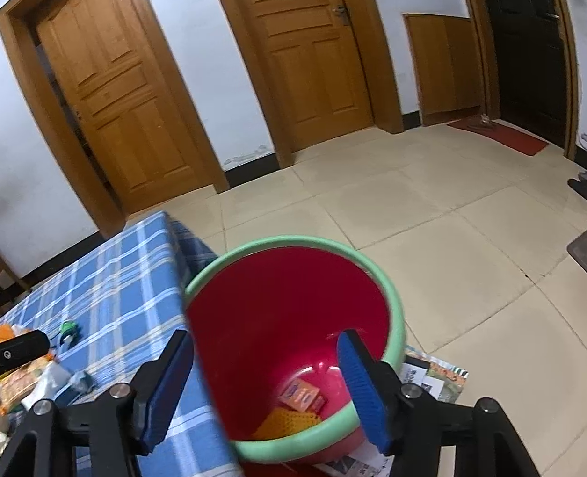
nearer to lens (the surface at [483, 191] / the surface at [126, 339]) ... The surface at [126, 339].
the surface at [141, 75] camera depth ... 146.2 cm.
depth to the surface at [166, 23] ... 116.3 cm.
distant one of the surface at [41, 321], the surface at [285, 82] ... The surface at [285, 82].
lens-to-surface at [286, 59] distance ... 168.0 cm.
